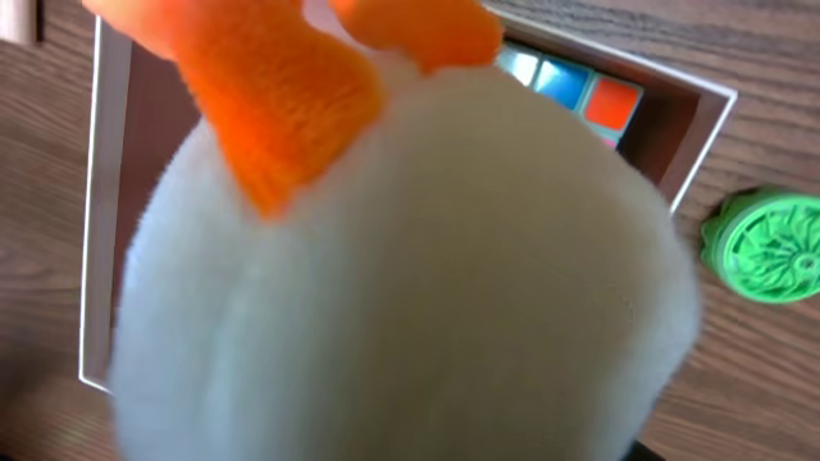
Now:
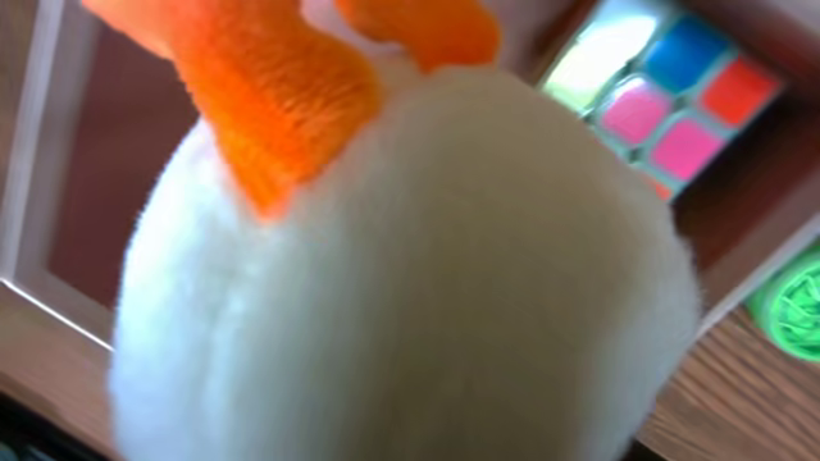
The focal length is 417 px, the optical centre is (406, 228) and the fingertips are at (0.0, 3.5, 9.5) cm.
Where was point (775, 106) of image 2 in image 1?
[641, 107]
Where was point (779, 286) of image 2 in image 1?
[724, 242]
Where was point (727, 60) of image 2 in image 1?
[594, 84]
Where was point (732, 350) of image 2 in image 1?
[715, 309]
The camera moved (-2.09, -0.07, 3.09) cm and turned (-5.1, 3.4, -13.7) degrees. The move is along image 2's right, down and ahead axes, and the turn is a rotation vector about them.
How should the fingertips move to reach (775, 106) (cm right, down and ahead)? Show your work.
Match in image 1: (641, 107)
Lens distortion: small
Corrected for the turn = (641, 107) rotated by (5.1, -3.4, 13.7) degrees = (640, 127)
Parallax in x = 640 - 775 = -135 px
Pixels from centre = 640 - 406 = 234 px
Depth = (focal length * move right - pixels from centre * move ahead) / parallax = (417 * (-2.09) - 234 * 3.09) / (-135) = (-871.53 - 723.06) / (-135) = -1594.59 / (-135) = 11.8 cm
Right of the camera: about 10.6 cm
Down from the camera: about -3.5 cm
Offset = (right, down, depth) - fingertips = (10.6, -3.5, 11.8) - (0.0, 3.5, 9.5) = (10.6, -7.0, 2.3) cm
Between the fingers? no
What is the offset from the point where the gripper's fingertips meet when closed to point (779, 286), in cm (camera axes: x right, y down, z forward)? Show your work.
Match in image 1: (724, 242)
Lens distortion: small
Corrected for the turn = (724, 242) rotated by (5.1, -3.4, 13.7) degrees = (677, 274)
Parallax in x = 677 - 779 = -102 px
Pixels from centre = 677 - 406 = 271 px
Depth = (focal length * move right - pixels from centre * move ahead) / parallax = (417 * (-2.09) - 271 * 3.09) / (-102) = (-871.53 - 837.39) / (-102) = -1708.92 / (-102) = 16.8 cm
Right of the camera: about 15.2 cm
Down from the camera: about 2.3 cm
Offset = (right, down, depth) - fingertips = (15.2, 2.3, 16.8) - (0.0, 3.5, 9.5) = (15.2, -1.2, 7.3) cm
Between the fingers? no
